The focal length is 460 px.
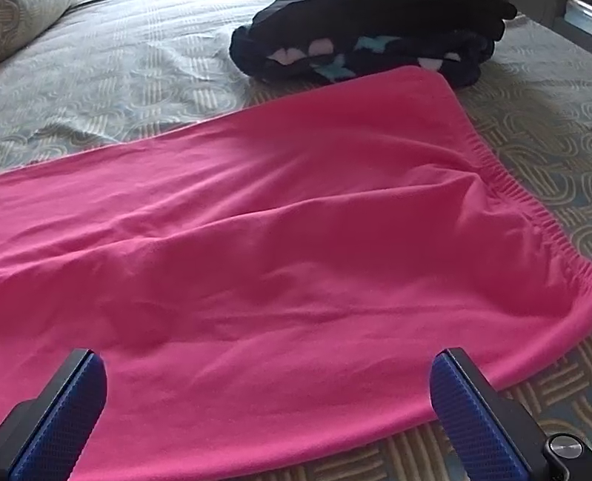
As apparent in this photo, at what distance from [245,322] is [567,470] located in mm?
193

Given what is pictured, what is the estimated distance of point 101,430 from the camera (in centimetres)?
19.8

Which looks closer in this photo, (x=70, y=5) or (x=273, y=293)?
(x=273, y=293)

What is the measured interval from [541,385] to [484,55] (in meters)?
0.362

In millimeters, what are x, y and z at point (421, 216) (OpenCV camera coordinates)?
(79, -15, 278)

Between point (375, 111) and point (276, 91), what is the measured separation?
0.129m

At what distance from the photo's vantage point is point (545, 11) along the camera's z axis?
200.8cm

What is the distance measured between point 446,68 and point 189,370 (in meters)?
0.394

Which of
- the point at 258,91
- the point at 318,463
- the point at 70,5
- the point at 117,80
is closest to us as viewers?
the point at 318,463

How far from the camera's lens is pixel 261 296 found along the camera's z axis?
0.252m

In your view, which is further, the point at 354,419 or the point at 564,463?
the point at 354,419

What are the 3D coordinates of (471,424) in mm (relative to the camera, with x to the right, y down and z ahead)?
(40, 42, 92)

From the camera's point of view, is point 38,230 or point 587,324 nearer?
point 587,324

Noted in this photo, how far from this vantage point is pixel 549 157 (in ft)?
1.173

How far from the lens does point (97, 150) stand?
1.310 ft

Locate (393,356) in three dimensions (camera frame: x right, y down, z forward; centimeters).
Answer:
(5.0, 5.9, 22.5)

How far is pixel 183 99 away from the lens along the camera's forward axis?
1.538 ft

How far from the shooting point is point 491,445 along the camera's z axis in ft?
0.268

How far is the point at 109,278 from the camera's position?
25.2cm

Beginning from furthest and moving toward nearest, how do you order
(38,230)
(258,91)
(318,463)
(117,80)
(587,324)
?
1. (117,80)
2. (258,91)
3. (38,230)
4. (587,324)
5. (318,463)

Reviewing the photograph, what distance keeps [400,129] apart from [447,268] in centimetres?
14.7

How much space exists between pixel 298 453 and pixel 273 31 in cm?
37.3

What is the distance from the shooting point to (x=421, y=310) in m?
0.244
